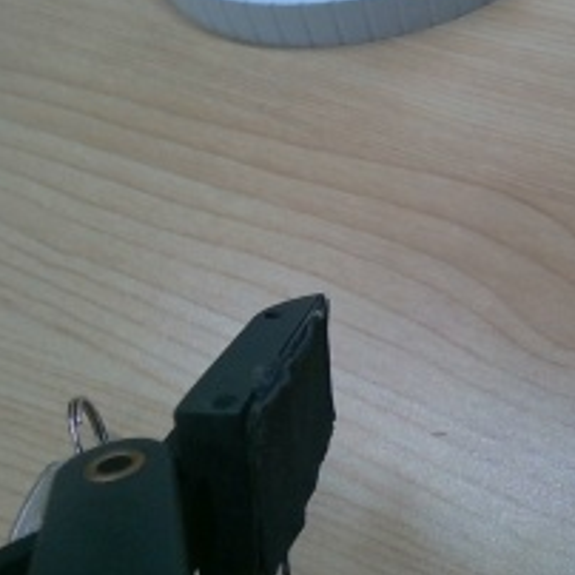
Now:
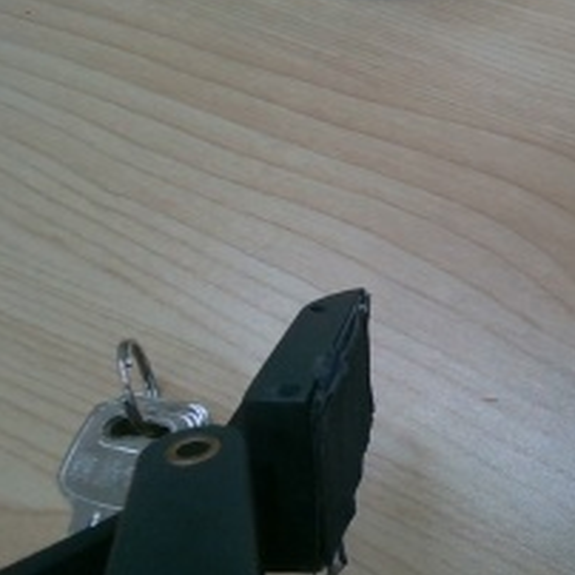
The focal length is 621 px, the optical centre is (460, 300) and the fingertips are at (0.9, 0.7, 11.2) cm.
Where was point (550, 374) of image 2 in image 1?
[495, 404]
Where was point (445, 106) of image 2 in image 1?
[387, 151]
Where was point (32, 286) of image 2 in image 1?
out of view
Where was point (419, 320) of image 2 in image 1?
[368, 359]
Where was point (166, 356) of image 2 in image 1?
[119, 411]
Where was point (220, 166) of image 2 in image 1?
[169, 220]
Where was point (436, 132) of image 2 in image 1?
[379, 176]
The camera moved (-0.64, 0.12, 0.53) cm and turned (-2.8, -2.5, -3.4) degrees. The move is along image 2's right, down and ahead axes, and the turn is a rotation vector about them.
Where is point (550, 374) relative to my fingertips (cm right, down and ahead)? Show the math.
Same point in image 1: (495, 404)
Lens distortion: small
Corrected for the turn = (495, 404) rotated by (2.8, 2.5, 3.4) degrees = (517, 376)
Shift in x = 517 - 550 = -33 px
Pixels from centre = 517 - 460 = 57 px
Depth = (focal length * move right - pixels from centre * move ahead) / shift = (621 * (-0.64) - 57 * 0.53) / (-33) = (-397.44 - 30.21) / (-33) = -427.65 / (-33) = 13.0 cm
Right of the camera = (x - centre x) * depth / focal length = (550 - 460) * 13.0 / 621 = 1.9 cm
Down from the camera = (y - centre y) * depth / focal length = (374 - 300) * 13.0 / 621 = 1.5 cm
Offset = (right, down, depth) - fingertips = (1.9, 1.5, 13.0) - (0.9, 0.7, 11.2) = (1.0, 0.8, 1.8) cm
Between the fingers? maybe
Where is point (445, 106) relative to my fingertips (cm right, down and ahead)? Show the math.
Same point in image 1: (387, 151)
Lens distortion: small
Corrected for the turn = (387, 151) rotated by (2.8, 2.5, 3.4) degrees = (423, 116)
Shift in x = 423 - 445 = -22 px
Pixels from centre = 423 - 460 = -37 px
Depth = (focal length * move right - pixels from centre * move ahead) / shift = (621 * (-0.64) - (-37) * 0.53) / (-22) = (-397.44 - (-19.61)) / (-22) = -377.83 / (-22) = 17.2 cm
Right of the camera = (x - centre x) * depth / focal length = (445 - 460) * 17.2 / 621 = -0.4 cm
Down from the camera = (y - centre y) * depth / focal length = (106 - 300) * 17.2 / 621 = -5.4 cm
Offset = (right, down, depth) - fingertips = (-0.4, -5.4, 17.2) - (0.9, 0.7, 11.2) = (-1.3, -6.1, 6.0) cm
Between the fingers? no
